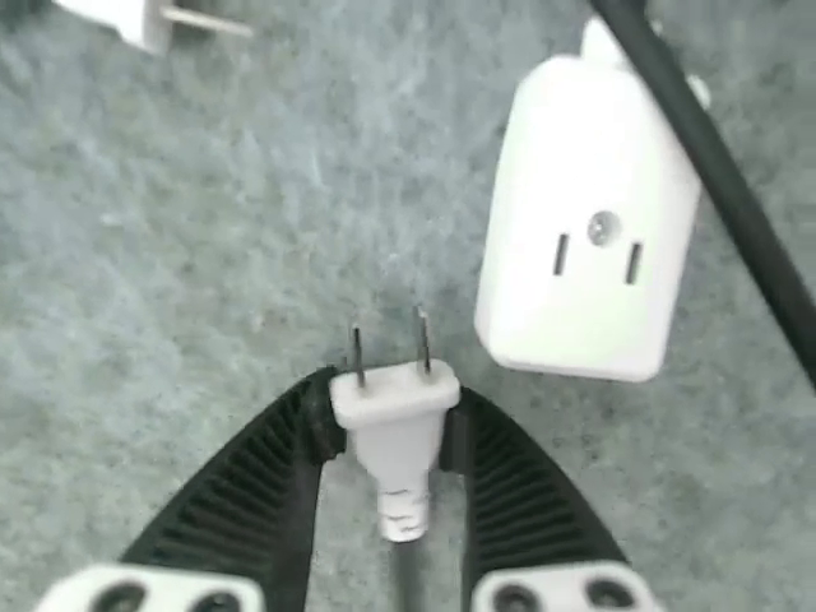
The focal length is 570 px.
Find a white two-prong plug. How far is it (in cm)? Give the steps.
Pixel: (392, 407)
Edges: (352, 446), (455, 405)
Size in pixels = √((455 - 352)² + (446 - 405)²) = 111 px
True size ≈ 2.1 cm
Depth = focal length · true size / size in pixels = 570 · 2.1 / 111 = 10.8 cm
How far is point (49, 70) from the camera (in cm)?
9.8
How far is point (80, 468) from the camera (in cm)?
12.4
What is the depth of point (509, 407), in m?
0.125
